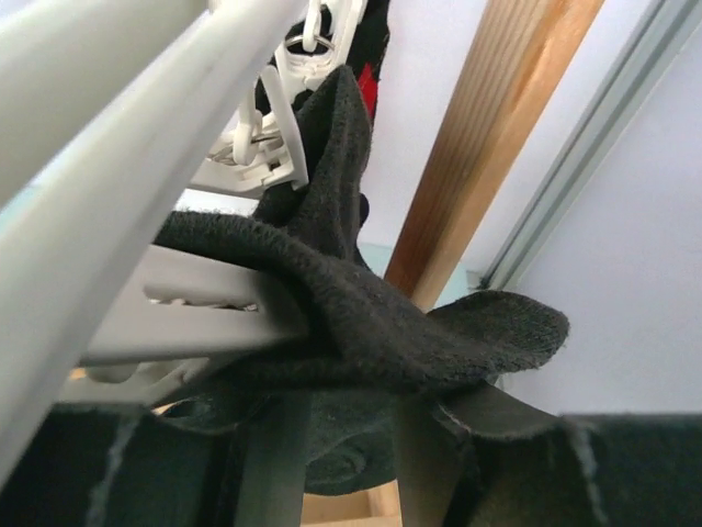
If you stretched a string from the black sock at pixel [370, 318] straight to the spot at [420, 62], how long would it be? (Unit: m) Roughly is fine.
roughly 0.42 m
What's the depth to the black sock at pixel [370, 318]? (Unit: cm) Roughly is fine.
9 cm from the camera.
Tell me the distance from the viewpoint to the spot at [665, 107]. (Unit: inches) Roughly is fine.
Close to 16 in.
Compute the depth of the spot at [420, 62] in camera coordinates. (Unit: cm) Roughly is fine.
Roughly 45 cm.
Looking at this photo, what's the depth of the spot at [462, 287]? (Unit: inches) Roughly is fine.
25 in.
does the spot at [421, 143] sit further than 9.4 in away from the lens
yes
